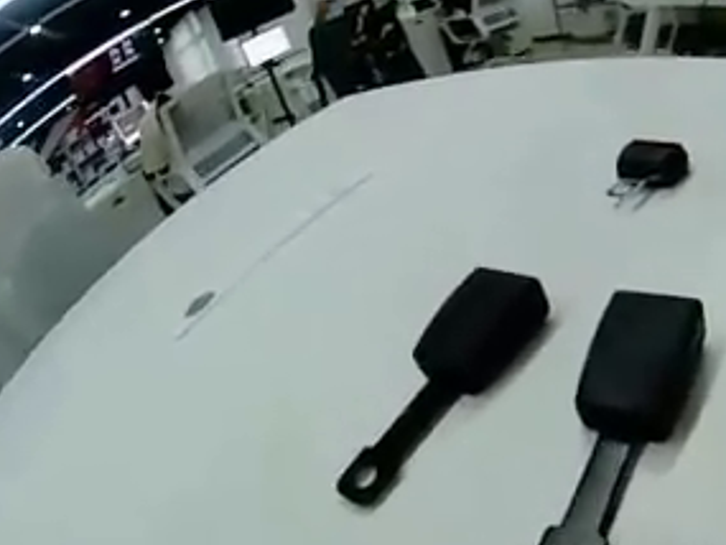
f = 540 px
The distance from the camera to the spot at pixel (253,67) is 367.1 centimeters.
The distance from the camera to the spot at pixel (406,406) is 31.0 centimeters.
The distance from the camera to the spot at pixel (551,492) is 22.0 centimeters.
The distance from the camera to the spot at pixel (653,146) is 38.8 centimeters.
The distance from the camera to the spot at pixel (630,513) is 19.3 centimeters.
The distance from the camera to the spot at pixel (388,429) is 28.9 centimeters.
